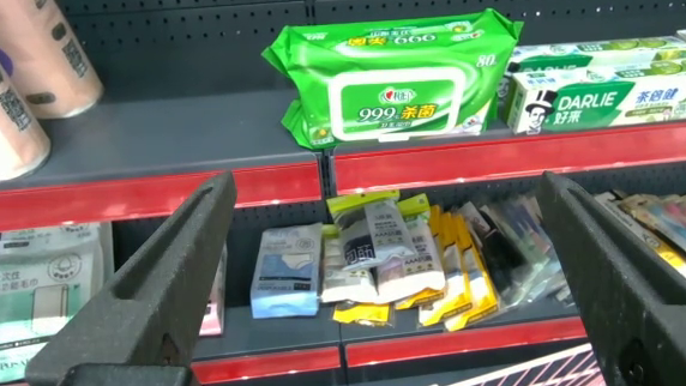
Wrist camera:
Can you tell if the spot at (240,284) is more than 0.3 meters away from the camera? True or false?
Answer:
True.
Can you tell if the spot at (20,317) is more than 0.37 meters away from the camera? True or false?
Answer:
True.
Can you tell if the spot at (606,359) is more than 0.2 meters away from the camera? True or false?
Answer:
False.
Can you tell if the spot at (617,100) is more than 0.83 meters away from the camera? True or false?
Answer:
False.
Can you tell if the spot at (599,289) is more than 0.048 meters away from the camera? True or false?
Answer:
True.
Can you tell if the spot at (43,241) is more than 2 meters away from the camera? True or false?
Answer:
False.
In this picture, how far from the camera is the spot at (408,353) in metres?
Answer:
0.73 meters.
